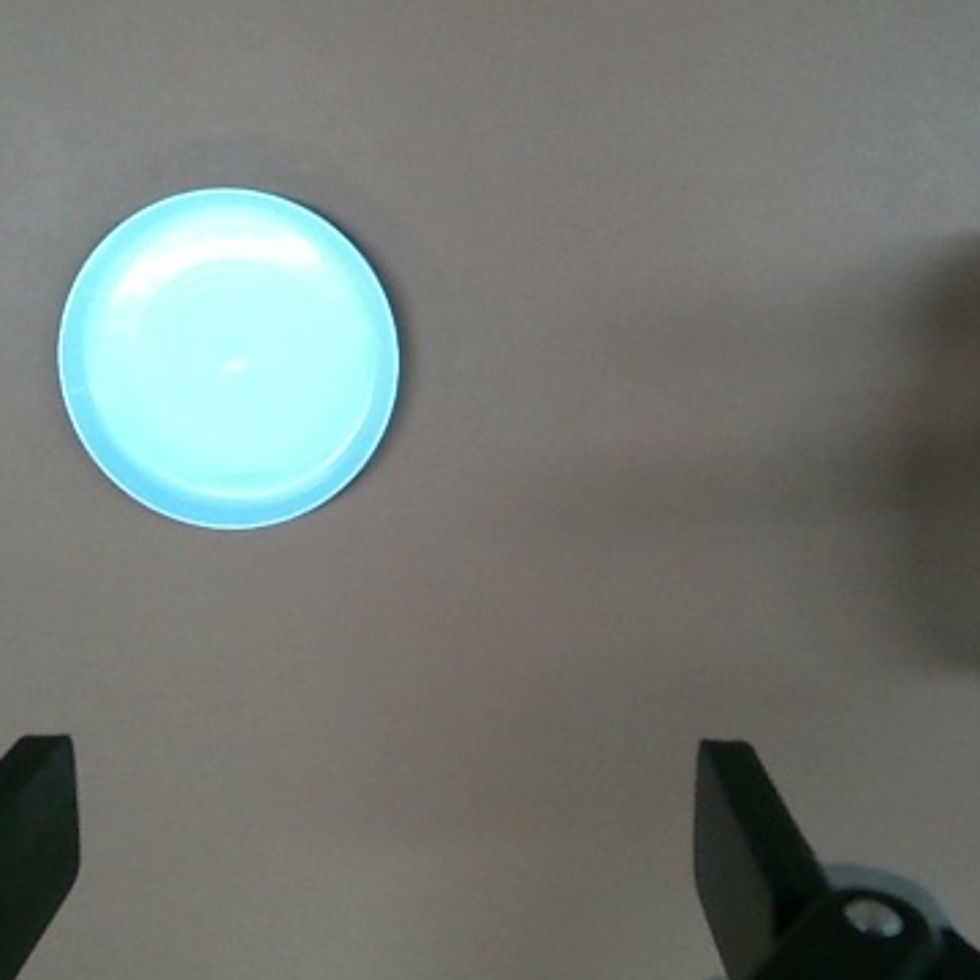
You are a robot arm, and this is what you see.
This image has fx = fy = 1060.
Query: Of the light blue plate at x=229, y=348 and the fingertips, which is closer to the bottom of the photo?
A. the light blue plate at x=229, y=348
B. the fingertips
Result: B. the fingertips
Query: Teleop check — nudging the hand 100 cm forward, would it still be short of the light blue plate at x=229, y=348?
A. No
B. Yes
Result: A. No
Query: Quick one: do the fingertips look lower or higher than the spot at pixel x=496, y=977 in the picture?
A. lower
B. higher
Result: B. higher
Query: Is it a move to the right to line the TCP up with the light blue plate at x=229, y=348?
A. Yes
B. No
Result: B. No
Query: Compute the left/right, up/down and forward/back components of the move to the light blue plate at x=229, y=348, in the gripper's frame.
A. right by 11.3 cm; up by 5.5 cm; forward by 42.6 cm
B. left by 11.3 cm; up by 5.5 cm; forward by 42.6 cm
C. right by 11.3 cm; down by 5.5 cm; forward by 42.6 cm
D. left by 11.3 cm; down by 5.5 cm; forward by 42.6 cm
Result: B. left by 11.3 cm; up by 5.5 cm; forward by 42.6 cm
